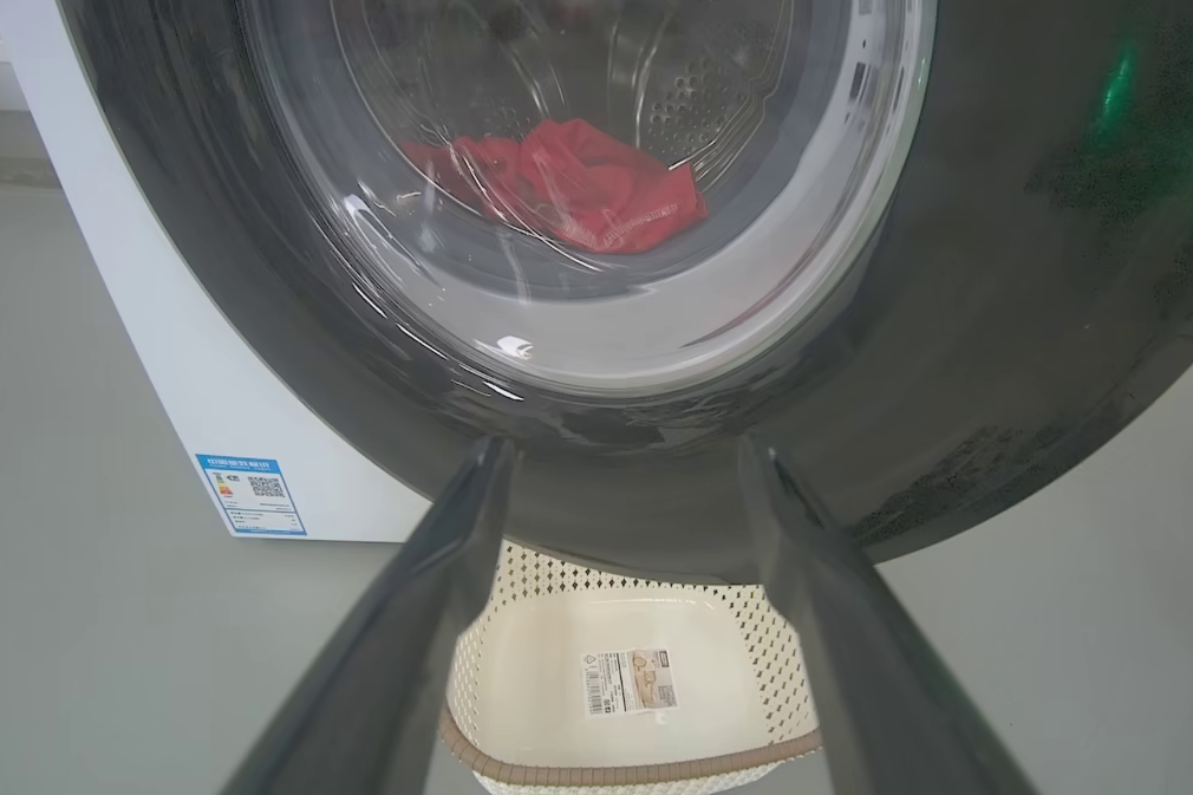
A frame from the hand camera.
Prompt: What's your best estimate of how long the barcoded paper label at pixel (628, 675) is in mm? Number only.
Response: 80

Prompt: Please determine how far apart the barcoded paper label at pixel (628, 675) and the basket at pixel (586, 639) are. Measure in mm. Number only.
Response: 52

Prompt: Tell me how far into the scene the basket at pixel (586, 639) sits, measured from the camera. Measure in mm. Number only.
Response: 547

